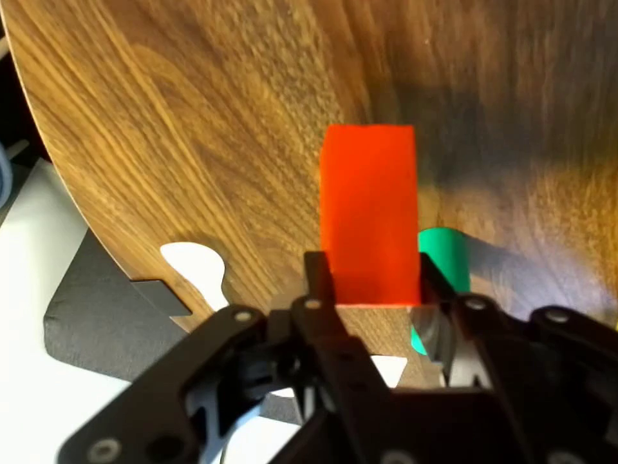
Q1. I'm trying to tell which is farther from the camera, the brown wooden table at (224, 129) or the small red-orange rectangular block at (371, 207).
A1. brown wooden table

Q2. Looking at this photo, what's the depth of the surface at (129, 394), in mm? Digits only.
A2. 90

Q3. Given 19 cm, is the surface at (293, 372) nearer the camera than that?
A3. Yes

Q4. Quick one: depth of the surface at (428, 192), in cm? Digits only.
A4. 23.5

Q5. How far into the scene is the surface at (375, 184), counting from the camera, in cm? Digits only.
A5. 15.8

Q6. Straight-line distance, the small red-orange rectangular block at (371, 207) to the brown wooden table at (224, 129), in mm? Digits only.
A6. 94

